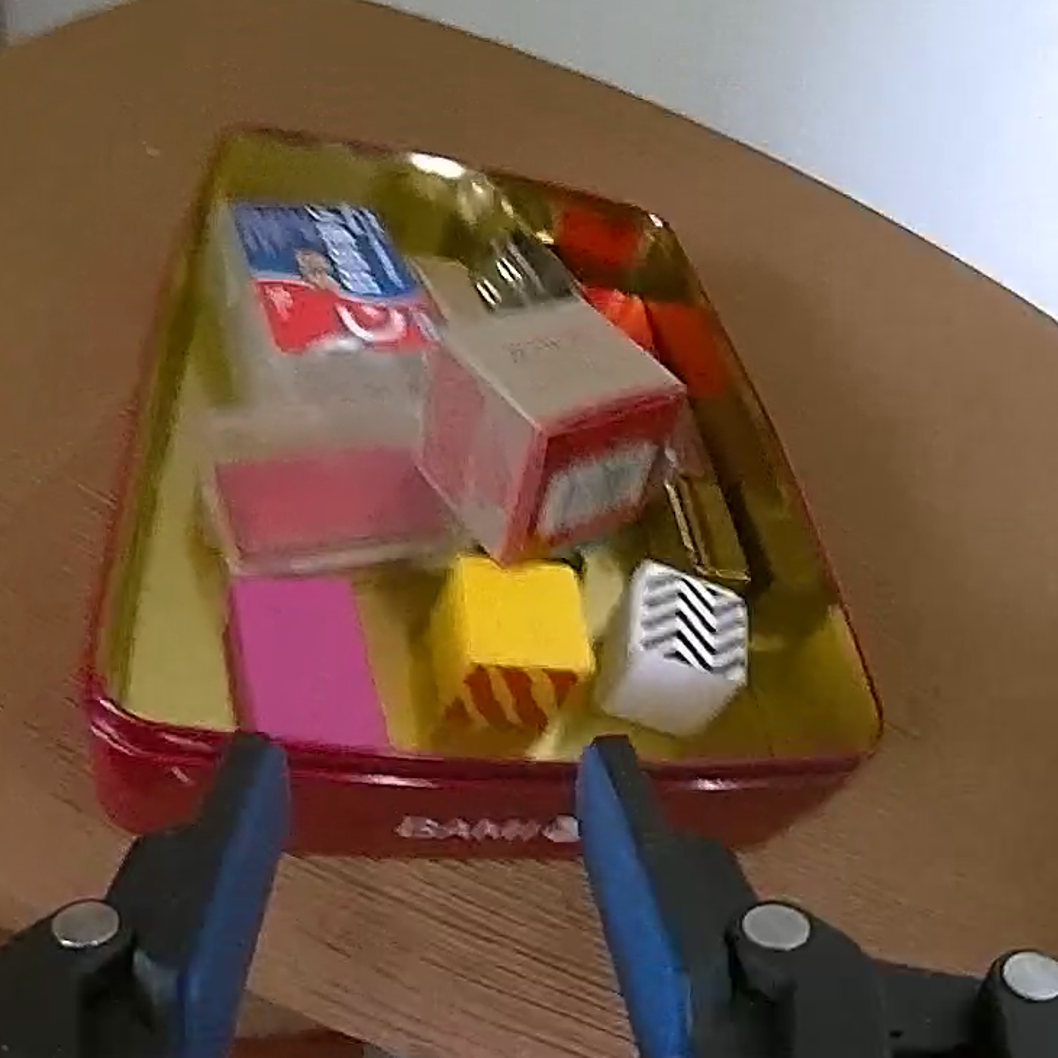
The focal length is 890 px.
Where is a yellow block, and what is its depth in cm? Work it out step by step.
Pixel: (510, 654)
Edges: (503, 730), (517, 565)
Size in the image = sqrt((517 - 503)^2 + (730 - 565)^2) = 166 px
Physical size: about 3.9 cm
Depth = focal length * physical size / size in the image = 890 * 3.9 / 166 = 20.9 cm
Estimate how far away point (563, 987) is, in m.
0.181
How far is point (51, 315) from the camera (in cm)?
29.0
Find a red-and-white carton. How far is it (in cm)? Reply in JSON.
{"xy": [547, 422], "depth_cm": 18.7}
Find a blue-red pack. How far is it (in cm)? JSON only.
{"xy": [322, 277], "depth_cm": 25.7}
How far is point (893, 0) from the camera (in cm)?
44.6
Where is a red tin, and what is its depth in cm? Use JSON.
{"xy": [489, 828], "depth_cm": 17.9}
